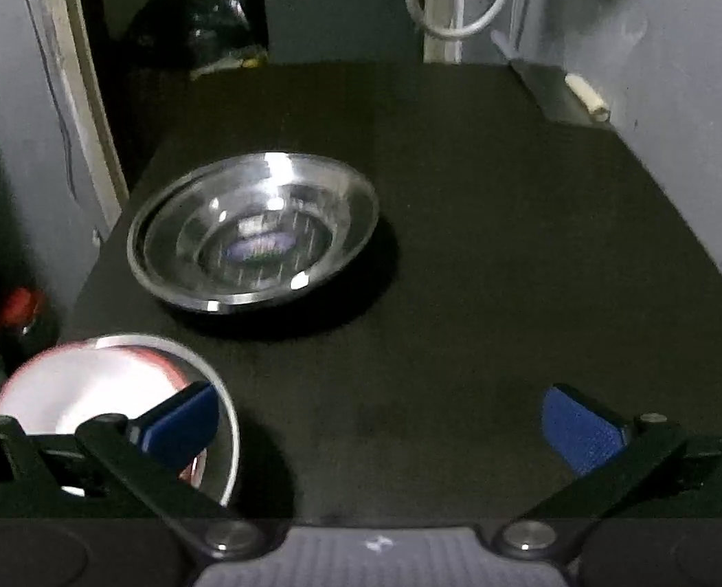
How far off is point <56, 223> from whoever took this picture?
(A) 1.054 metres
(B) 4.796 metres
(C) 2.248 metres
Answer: (A)
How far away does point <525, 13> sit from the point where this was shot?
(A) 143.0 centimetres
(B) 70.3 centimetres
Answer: (B)
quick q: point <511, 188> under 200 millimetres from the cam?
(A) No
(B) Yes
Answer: (A)
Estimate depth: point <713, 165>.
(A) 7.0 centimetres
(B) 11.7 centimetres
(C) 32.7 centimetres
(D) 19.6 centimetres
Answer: (C)
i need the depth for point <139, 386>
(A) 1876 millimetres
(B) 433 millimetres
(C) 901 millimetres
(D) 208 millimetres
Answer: (D)
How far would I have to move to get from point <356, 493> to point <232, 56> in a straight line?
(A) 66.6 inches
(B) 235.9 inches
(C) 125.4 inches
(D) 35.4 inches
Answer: (A)
